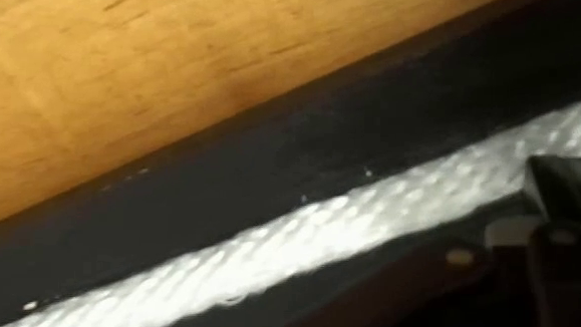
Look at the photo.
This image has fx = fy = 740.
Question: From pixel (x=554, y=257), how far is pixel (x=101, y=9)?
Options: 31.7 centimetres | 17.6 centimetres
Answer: 17.6 centimetres

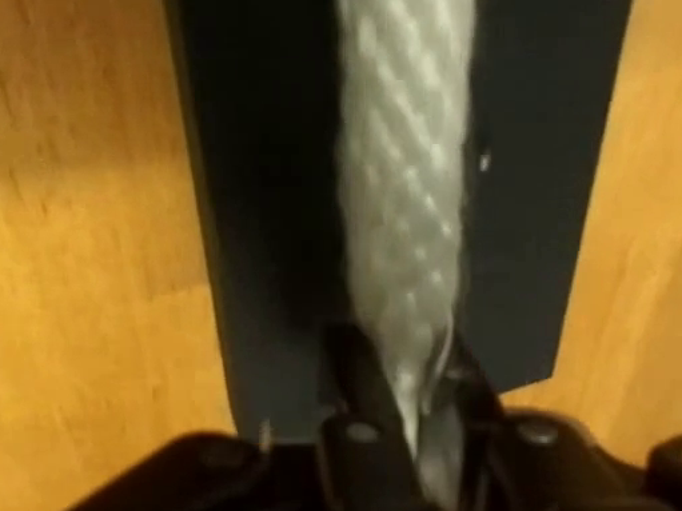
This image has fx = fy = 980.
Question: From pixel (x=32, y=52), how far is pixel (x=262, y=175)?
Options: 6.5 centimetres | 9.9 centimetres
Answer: 6.5 centimetres

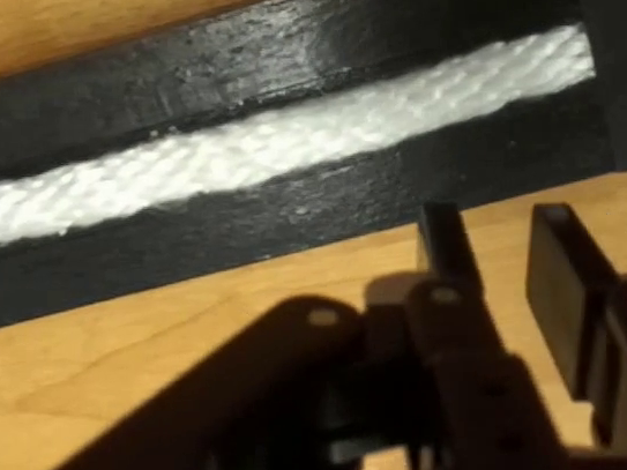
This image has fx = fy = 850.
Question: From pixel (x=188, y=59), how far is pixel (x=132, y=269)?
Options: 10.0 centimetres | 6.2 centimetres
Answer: 6.2 centimetres

